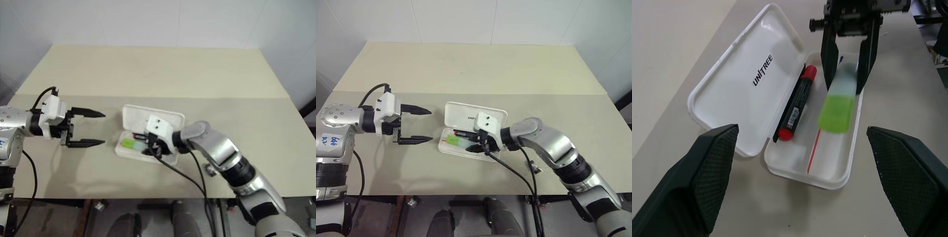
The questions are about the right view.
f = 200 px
### Do you think the light green marker at (837,101) or the open pencil case at (756,94) is closer to the camera?
The light green marker

### The spot at pixel (765,97) is how far from the camera?
22.3 cm

### Find the depth of the spot at pixel (689,68).
37.1 cm

### From this vantage point, how far off is the spot at pixel (719,139)?
7.7 cm

### Distance, the spot at pixel (766,88) to the spot at pixel (689,68)?
22.8 cm

### What distance separates the light green marker at (837,101) from the open pencil case at (756,94)?
9.1 cm

### Less than 52 cm between the lens and the spot at pixel (766,88)? Return a boolean.
True

### Does the spot at pixel (701,196) sit beyond the 4.8 cm mark from the camera? Return a boolean.
True

